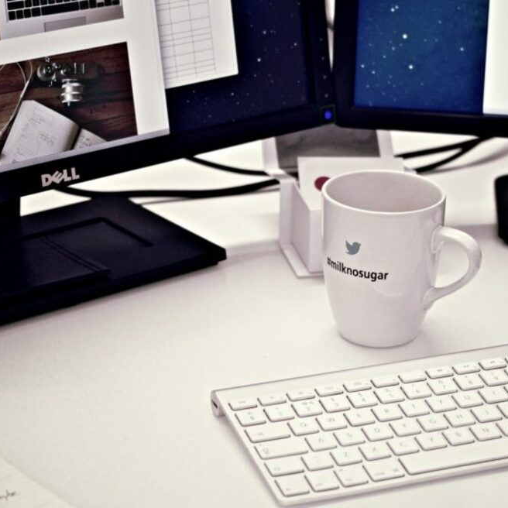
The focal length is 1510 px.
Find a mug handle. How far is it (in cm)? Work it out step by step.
Location: (471, 262)
Edges: (427, 308), (462, 231)
Size in the image = sqrt((462 - 427)^2 + (308 - 231)^2) = 85 px
Physical size ≈ 5.3 cm
Distance = focal length * physical size / size in the image = 1510 * 5.3 / 85 = 94.2 cm
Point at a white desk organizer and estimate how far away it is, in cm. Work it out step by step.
Location: (310, 206)
Edges: (284, 255), (342, 157)
Size in the image = sqrt((342 - 284)^2 + (255 - 157)^2) = 114 px
Physical size ≈ 8.3 cm
Distance = focal length * physical size / size in the image = 1510 * 8.3 / 114 = 109.9 cm
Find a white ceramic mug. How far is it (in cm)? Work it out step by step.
Location: (385, 252)
Edges: (385, 345), (387, 171)
Size in the image = sqrt((387 - 385)^2 + (345 - 171)^2) = 174 px
Physical size ≈ 11.0 cm
Distance = focal length * physical size / size in the image = 1510 * 11.0 / 174 = 95.5 cm
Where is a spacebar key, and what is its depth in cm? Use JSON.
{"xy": [472, 454], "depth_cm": 86.3}
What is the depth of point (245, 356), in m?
0.96
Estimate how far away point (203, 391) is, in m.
0.93
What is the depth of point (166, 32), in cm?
102.5
